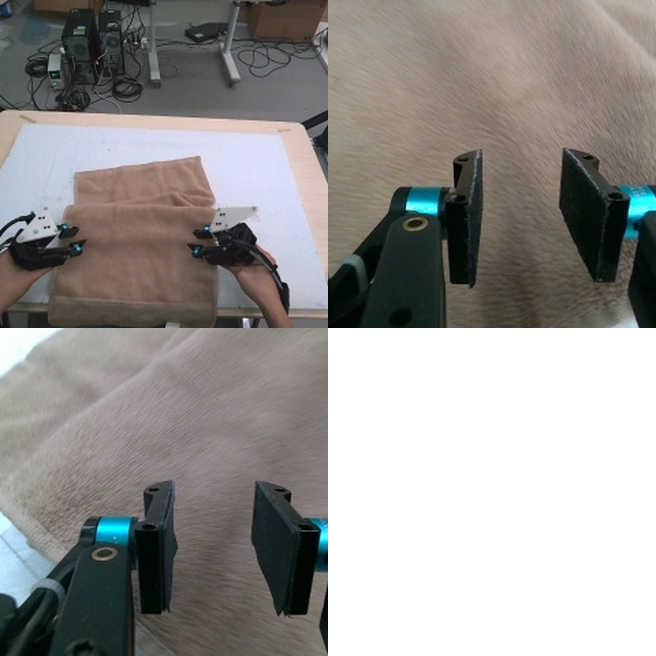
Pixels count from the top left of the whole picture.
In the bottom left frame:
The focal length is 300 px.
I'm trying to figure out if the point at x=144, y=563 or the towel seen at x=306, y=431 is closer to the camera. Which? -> the point at x=144, y=563
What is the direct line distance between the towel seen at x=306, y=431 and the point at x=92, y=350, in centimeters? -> 19.2 centimeters
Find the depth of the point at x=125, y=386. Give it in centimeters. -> 22.6 centimeters
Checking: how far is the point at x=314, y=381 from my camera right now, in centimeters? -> 21.1 centimeters
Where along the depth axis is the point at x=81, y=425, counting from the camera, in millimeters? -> 205 millimeters
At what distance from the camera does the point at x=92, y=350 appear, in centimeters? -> 26.3 centimeters
